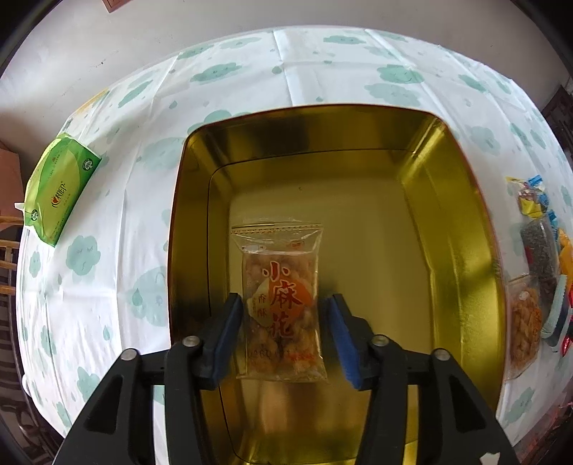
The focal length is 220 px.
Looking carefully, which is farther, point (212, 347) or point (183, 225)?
point (183, 225)

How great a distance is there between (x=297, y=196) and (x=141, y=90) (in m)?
0.321

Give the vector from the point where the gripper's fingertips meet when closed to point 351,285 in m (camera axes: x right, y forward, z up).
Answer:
(0.042, 0.002, 0.008)

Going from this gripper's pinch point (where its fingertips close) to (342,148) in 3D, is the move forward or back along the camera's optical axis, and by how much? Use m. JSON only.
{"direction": "forward", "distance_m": 0.022}

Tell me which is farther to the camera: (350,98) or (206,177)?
(350,98)

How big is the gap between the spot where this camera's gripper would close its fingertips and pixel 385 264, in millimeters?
69

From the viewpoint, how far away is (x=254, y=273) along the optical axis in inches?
4.66

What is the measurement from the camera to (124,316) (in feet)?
0.455

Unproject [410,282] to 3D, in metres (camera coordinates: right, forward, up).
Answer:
(0.084, 0.129, -0.027)

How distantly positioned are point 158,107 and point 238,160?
17.3cm

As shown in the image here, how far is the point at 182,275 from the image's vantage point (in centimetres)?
10.3

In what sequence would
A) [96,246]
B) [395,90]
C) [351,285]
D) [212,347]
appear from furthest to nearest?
[395,90] → [96,246] → [351,285] → [212,347]

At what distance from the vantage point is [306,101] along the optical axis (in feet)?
0.585

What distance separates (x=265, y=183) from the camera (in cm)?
15.5

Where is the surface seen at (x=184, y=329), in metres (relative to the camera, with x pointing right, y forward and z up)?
(-0.050, 0.096, -0.044)

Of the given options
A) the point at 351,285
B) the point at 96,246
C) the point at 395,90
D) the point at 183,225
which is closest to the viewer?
the point at 183,225

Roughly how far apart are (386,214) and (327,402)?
13.4 centimetres

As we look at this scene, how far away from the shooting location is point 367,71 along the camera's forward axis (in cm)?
19.0

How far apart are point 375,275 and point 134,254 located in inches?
7.24

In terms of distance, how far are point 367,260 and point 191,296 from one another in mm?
109

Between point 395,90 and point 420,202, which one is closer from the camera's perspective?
point 420,202

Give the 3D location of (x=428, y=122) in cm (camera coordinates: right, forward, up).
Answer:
(9.9, 11.2, 8.4)

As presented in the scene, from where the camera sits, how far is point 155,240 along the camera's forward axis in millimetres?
153

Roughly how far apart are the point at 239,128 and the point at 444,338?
0.651 feet

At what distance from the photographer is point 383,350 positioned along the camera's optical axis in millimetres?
69

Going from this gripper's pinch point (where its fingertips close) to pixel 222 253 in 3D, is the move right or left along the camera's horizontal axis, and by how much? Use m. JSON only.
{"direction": "left", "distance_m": 0.042}

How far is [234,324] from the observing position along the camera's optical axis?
0.317 ft
